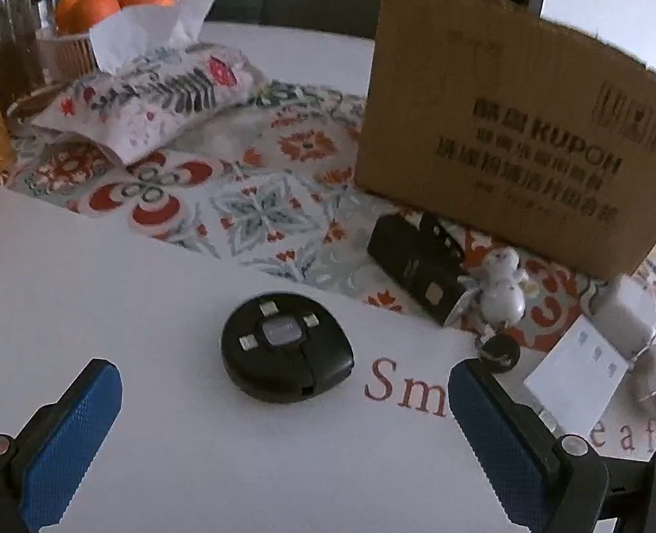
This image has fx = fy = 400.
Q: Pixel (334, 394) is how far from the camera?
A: 17.8 centimeters.
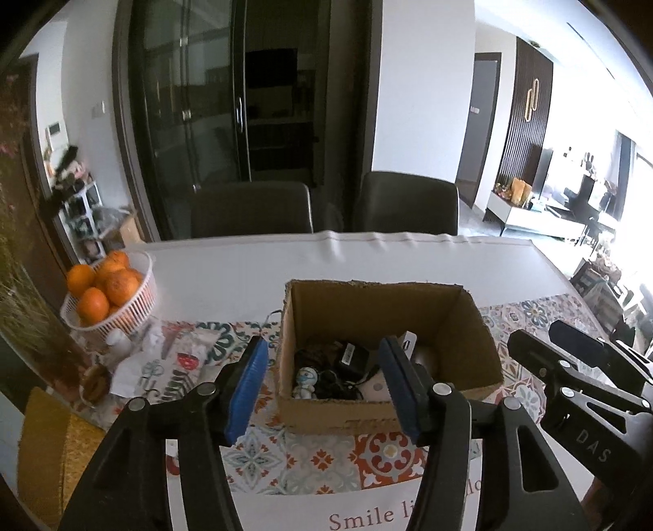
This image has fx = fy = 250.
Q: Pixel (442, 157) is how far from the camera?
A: 130.2 centimeters.
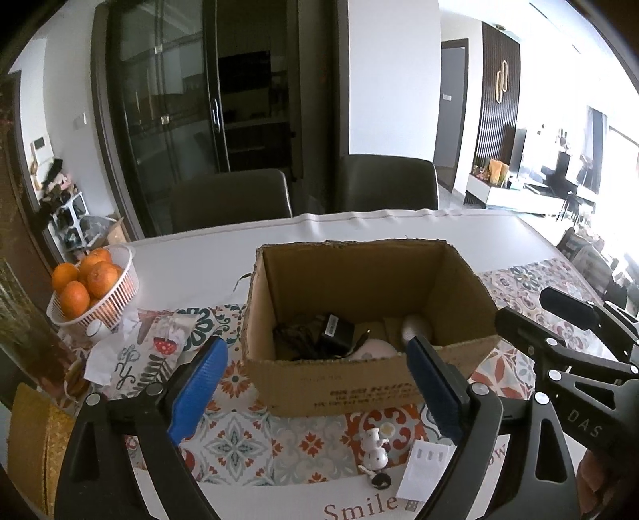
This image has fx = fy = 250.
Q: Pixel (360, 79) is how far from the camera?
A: 101.9 centimeters.
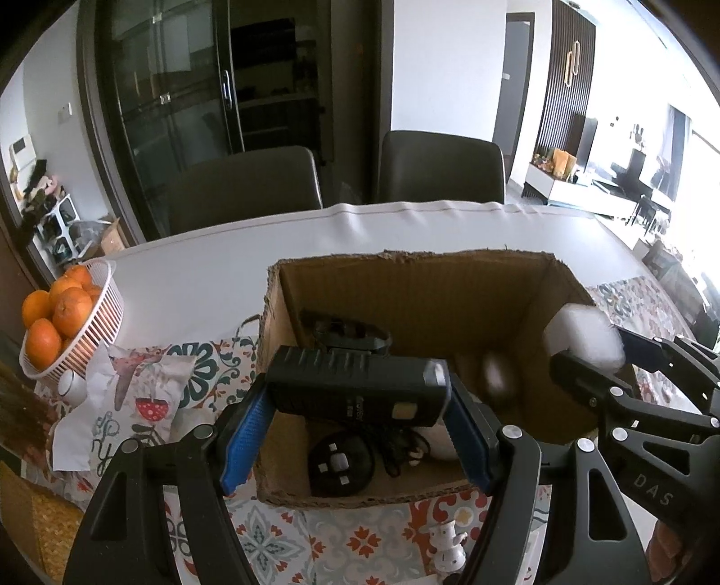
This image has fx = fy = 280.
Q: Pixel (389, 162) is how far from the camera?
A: 66.0 centimeters.
